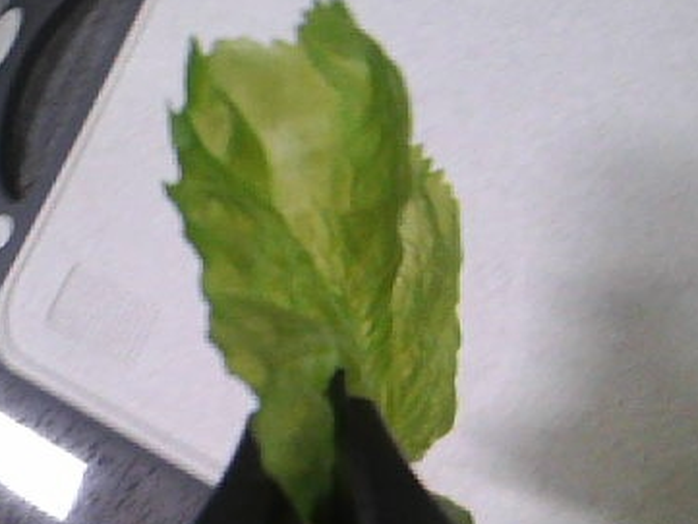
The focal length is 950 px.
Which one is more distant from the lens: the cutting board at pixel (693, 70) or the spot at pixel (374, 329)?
cutting board at pixel (693, 70)
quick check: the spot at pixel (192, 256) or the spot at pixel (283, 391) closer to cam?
spot at pixel (283, 391)
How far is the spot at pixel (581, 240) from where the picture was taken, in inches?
10.3
